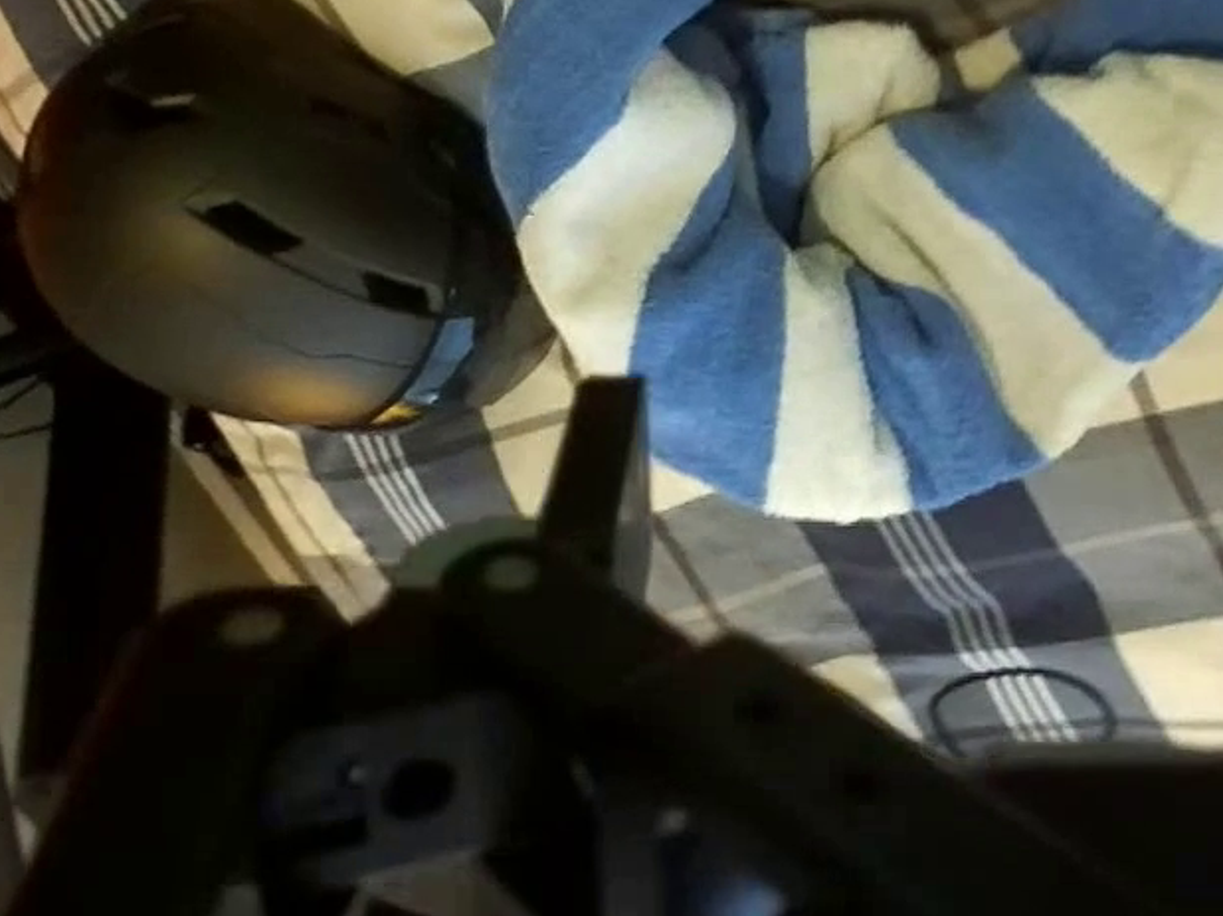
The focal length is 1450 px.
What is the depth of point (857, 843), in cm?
8.0
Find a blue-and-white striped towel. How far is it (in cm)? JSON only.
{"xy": [703, 357], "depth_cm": 62.1}
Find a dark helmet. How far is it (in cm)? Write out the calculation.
Position in the image: (260, 204)
Opposite edges: (53, 87), (508, 379)
Size in pixels = √((508 − 53)² + (379 − 87)²) = 541 px
Actual size ≈ 29.0 cm
Depth = focal length × actual size / size in pixels = 1450 × 29.0 / 541 = 77.7 cm
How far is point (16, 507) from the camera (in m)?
1.94
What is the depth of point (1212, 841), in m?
0.09
